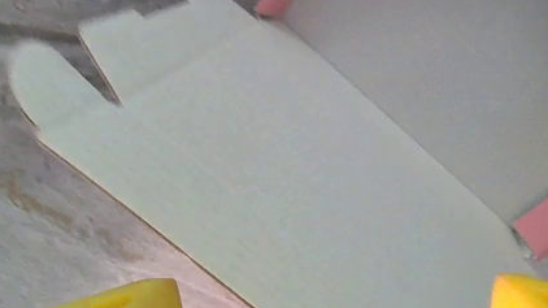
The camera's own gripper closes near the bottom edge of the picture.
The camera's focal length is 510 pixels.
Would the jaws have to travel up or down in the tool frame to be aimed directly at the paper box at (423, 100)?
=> down
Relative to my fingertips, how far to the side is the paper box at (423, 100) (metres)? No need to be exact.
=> 0.05 m to the right
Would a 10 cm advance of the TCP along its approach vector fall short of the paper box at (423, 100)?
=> yep
